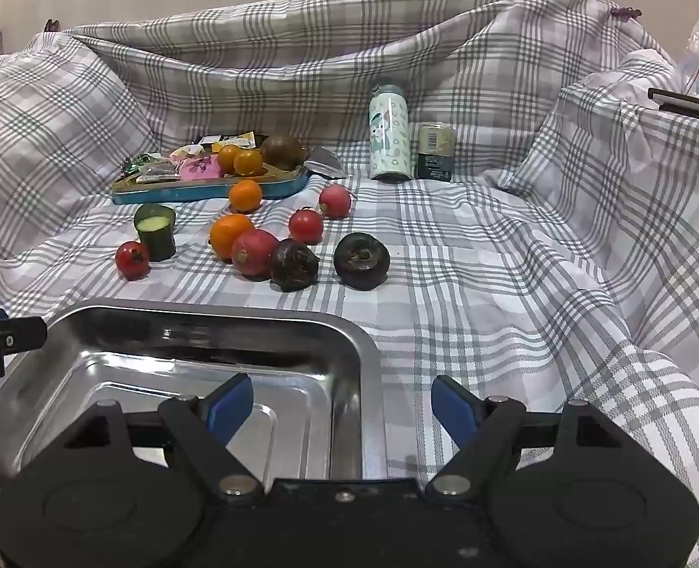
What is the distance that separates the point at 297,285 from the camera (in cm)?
28.3

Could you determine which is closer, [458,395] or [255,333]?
[458,395]

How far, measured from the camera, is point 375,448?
0.157m

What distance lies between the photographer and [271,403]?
0.213 meters

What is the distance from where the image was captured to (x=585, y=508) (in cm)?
4.0

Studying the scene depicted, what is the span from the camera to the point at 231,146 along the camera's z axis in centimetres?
45.5

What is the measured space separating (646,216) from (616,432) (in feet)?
0.983

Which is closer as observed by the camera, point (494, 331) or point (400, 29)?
point (494, 331)

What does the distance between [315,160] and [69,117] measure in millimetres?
428

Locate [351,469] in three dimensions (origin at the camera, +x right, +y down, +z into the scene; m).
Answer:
(0.001, 0.089, 0.160)

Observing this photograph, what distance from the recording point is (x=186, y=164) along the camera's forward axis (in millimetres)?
467

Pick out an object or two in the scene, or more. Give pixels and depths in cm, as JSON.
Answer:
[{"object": "checked cloth", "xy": [509, 274], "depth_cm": 31.5}]

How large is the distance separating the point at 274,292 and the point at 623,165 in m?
0.362

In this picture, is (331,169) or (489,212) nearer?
(489,212)

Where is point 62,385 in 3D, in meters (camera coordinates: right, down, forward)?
(-0.213, 0.074, 0.200)

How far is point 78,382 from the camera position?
20.7cm

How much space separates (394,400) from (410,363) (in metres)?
0.031

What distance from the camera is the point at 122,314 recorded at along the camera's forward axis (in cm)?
23.4
